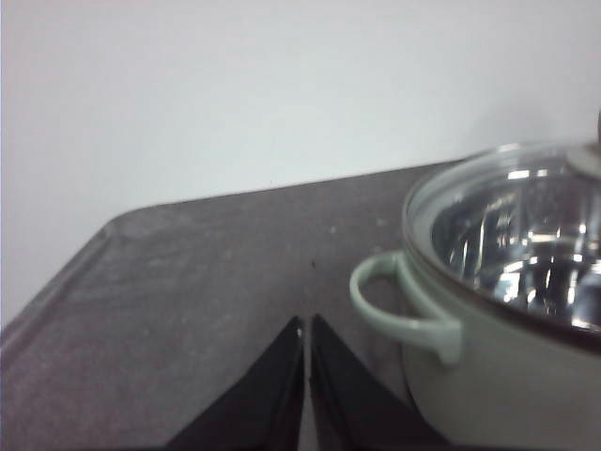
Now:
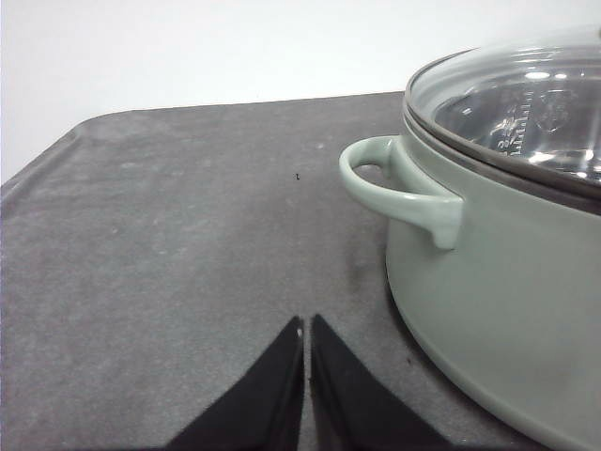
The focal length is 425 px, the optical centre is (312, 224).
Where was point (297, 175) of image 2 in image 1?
[312, 262]
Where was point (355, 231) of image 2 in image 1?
hidden
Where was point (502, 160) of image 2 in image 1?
[487, 295]
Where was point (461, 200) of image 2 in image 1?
[459, 324]
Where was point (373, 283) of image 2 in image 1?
[392, 375]
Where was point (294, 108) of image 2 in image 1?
[305, 192]
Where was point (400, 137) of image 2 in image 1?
[402, 253]
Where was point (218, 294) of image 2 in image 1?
hidden
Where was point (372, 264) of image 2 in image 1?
[390, 355]
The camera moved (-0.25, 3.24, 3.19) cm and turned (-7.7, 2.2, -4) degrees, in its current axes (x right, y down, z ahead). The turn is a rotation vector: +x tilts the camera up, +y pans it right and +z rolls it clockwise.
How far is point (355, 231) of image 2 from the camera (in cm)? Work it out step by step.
In image 1: hidden, so can't triangulate
Depth: about 38.0 cm
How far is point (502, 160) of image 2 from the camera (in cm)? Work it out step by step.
In image 1: (487, 295)
Lens distortion: small
Without the rotation = (487, 295) rotated by (7.7, -2.2, 4) degrees = (463, 248)
Parallax in y = 248 - 160 = 88 px
Pixels from centre = 248 - 224 = 24 px
Depth = (focal length * move down - pixels from centre * move ahead) / parallax = (425 * 3.24 - 24 * 3.19) / 88 = (1377 - 76.56) / 88 = 1300.44 / 88 = 14.8 cm
